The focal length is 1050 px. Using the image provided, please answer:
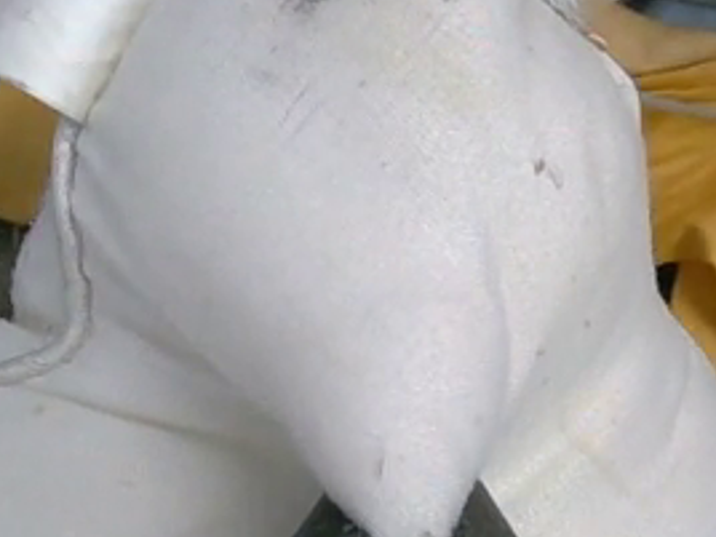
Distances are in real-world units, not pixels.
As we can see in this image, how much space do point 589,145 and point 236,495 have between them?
70mm

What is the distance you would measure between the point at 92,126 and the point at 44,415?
41mm

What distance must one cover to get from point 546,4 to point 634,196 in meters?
0.032

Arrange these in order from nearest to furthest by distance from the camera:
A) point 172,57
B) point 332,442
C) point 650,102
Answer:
point 332,442, point 172,57, point 650,102

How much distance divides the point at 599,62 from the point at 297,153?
5.6cm

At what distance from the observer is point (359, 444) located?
12.3 cm

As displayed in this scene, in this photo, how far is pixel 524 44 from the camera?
0.148 meters

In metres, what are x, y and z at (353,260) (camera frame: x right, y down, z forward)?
(0.000, -0.001, 0.131)

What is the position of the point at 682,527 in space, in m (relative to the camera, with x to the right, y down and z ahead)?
(0.053, 0.042, 0.164)

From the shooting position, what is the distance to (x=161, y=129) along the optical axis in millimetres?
144

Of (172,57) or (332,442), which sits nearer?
(332,442)

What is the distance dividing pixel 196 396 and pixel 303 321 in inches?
0.94

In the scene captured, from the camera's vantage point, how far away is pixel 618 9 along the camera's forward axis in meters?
0.352

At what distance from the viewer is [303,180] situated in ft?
0.443

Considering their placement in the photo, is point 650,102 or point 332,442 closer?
point 332,442

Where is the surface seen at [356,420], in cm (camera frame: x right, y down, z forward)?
(0.0, 1.8, 12.4)

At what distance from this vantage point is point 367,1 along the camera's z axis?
0.142 metres

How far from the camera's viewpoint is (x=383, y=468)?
0.399 ft

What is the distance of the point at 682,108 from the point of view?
359 mm

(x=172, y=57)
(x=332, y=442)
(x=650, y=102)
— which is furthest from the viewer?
(x=650, y=102)

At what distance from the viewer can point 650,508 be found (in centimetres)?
16.2

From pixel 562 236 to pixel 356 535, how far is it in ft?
0.175
